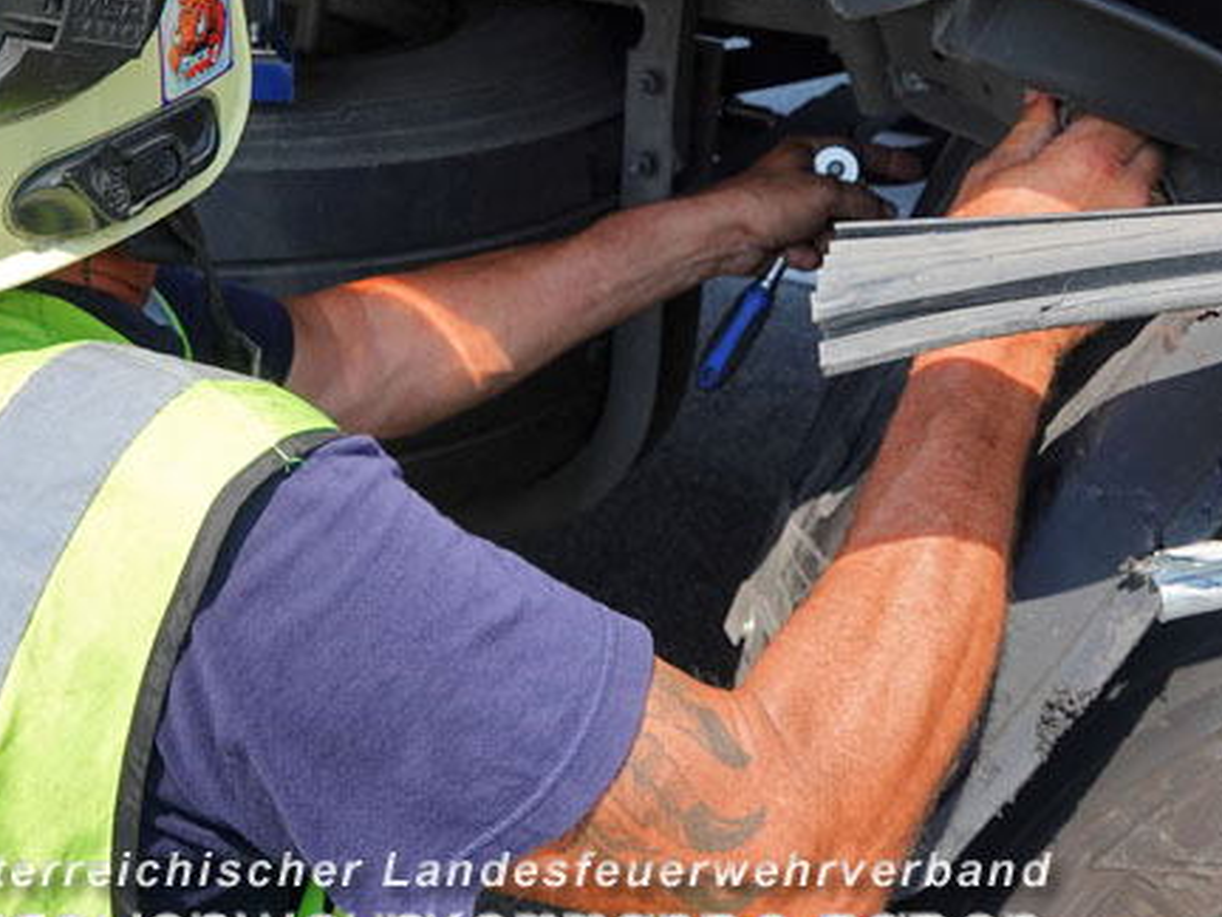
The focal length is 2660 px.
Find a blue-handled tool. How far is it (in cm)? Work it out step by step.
Location: (762, 292)
Opposite edges: (705, 389), (850, 148)
Apparent size = √((850 − 705)² + (389 − 148)²) = 281 px
Actual size ≈ 13.9 cm
Distance from the camera = focal length × actual size / apparent size = 2660 × 13.9 / 281 = 131.6 cm
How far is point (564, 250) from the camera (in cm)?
131.5
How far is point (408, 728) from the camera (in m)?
0.897
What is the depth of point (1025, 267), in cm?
95.1
